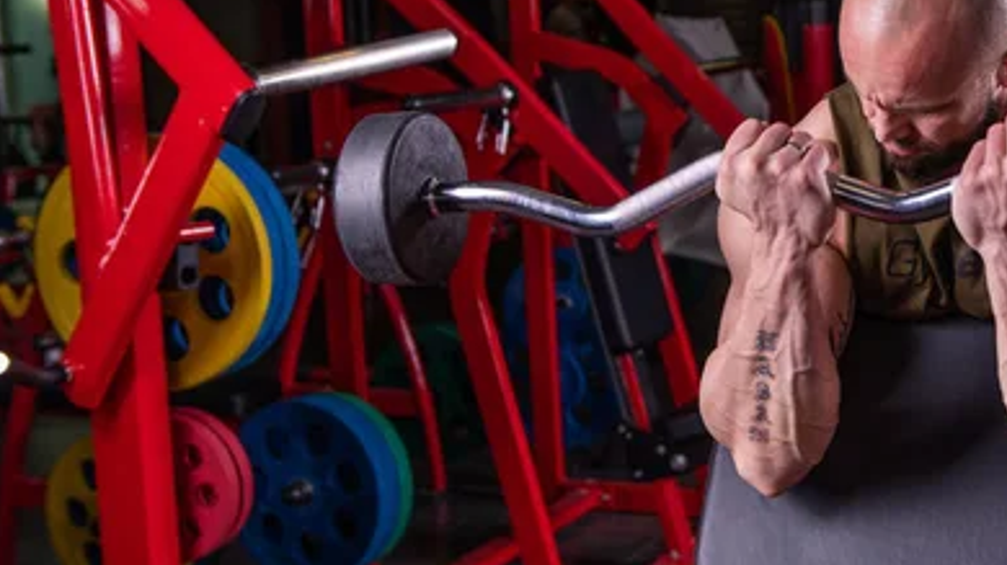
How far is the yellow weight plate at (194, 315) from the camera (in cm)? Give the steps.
Edge pixels: (31, 259), (289, 259)
Actual span ≈ 30.8 cm
Span in the image = 289 − 31 = 258 px
Focal length ≈ 1540 px
Depth = focal length × actual span ÷ span in the image = 1540 × 30.8 ÷ 258 = 183.8 cm
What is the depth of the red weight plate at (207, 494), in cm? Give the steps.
Edge pixels: (189, 406), (200, 560)
Actual span ≈ 18.6 cm
Span in the image = √((200 − 189)² + (560 − 406)²) = 154 px
Depth = focal length × actual span ÷ span in the image = 1540 × 18.6 ÷ 154 = 186.0 cm
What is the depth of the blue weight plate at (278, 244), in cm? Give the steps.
Edge pixels: (233, 145), (247, 367)
Actual span ≈ 26.6 cm
Span in the image = √((247 − 233)² + (367 − 145)²) = 222 px
Depth = focal length × actual span ÷ span in the image = 1540 × 26.6 ÷ 222 = 184.5 cm
